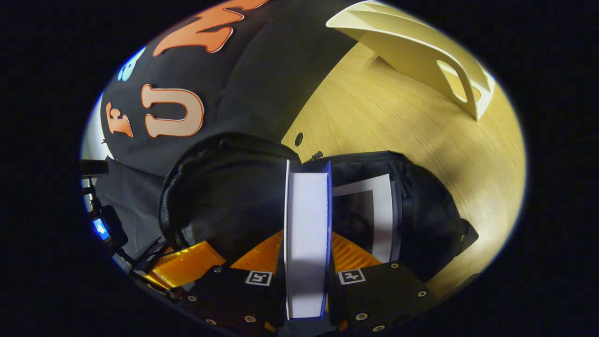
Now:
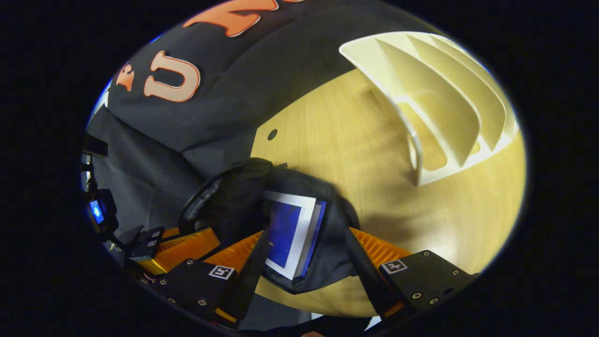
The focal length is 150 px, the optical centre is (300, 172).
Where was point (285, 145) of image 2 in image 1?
[317, 142]
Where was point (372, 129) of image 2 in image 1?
[400, 90]
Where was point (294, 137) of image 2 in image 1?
[324, 131]
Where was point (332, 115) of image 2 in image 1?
[353, 95]
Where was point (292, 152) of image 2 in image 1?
[328, 145]
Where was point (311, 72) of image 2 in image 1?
[310, 66]
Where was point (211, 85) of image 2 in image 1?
[216, 108]
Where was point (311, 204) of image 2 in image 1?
[386, 183]
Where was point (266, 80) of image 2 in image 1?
[270, 86]
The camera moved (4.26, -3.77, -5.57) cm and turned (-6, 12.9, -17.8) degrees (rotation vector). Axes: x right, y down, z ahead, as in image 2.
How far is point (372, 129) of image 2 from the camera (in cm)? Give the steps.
Same point in image 1: (400, 90)
Lens distortion: too large to triangulate
Depth by eye ≈ 27.9 cm
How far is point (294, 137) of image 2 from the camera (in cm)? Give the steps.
Same point in image 1: (324, 131)
Lens distortion: too large to triangulate
Depth by eye ≈ 46.3 cm
